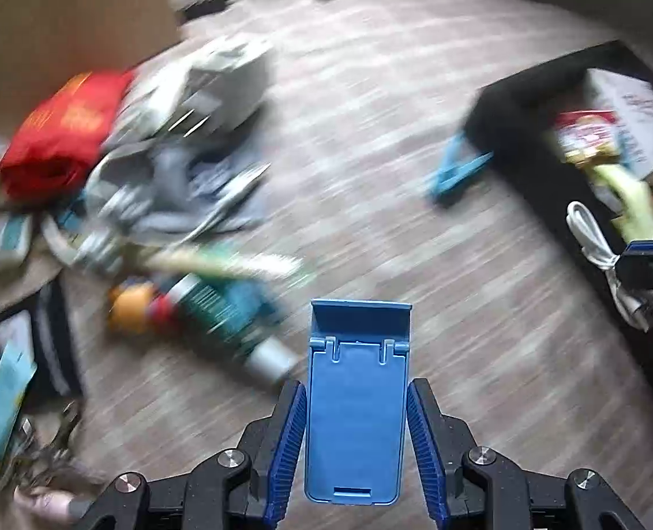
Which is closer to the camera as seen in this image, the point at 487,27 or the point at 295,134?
the point at 295,134

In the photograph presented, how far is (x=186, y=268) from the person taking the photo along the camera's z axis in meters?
0.192

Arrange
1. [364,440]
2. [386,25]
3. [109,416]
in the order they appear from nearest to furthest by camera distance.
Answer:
1. [364,440]
2. [109,416]
3. [386,25]

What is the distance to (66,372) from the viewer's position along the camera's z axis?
0.548ft

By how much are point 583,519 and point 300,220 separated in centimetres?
20.0

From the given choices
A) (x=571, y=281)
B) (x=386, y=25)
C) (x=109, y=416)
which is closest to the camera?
(x=109, y=416)

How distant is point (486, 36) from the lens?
1.017 ft

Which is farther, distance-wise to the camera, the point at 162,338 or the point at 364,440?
the point at 162,338

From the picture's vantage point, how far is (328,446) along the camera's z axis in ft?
0.361

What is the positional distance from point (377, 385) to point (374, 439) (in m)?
0.019

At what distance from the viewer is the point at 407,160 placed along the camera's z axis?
23.6 centimetres

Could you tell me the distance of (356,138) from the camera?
237mm

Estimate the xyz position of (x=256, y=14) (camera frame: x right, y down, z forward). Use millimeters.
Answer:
(-74, -246, 280)

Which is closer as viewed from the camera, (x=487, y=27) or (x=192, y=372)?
(x=192, y=372)

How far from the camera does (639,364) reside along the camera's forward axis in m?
0.198

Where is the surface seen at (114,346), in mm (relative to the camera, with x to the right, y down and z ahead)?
(-127, 45, 180)

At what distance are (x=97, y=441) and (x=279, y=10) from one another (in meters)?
0.385

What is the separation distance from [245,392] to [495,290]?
163 millimetres

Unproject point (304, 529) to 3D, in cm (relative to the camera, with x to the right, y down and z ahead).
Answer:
(-1.5, 14.2, 15.3)

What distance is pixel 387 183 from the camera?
22.8cm

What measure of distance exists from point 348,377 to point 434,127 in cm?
21.2

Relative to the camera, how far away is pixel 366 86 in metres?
0.255

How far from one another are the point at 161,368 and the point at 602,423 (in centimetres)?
30.1
